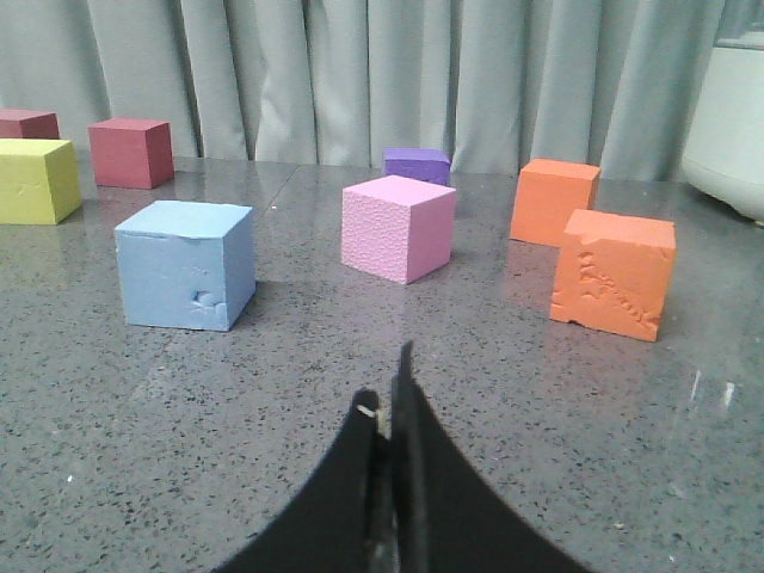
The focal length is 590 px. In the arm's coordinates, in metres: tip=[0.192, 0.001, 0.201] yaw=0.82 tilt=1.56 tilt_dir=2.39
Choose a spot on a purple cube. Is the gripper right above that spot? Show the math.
Purple cube: at (427, 166)
Going straight down, the gripper lands: below the image
Error right in the image ~ 0.039 m
Error up in the image ~ 0.440 m
Image right, in the arm's axes = (cos(yaw), sin(yaw)) = (cos(0.82), sin(0.82)) = (0.682, 0.731)
Image up, in the arm's axes = (-sin(yaw), cos(yaw)) = (-0.731, 0.682)
Move = error right * image right + error up * image up = 0.039 * (0.682, 0.731) + 0.440 * (-0.731, 0.682) = (-0.295, 0.329) m
Goal = tip + move = (0.192, 0.001) + (-0.295, 0.329) = (-0.103, 0.330) m
Length of the move = sqrt((-0.295)**2 + 0.329**2) = 0.442 m
Lined up (within 0.02 m)? 0.442 >= 0.02, so no
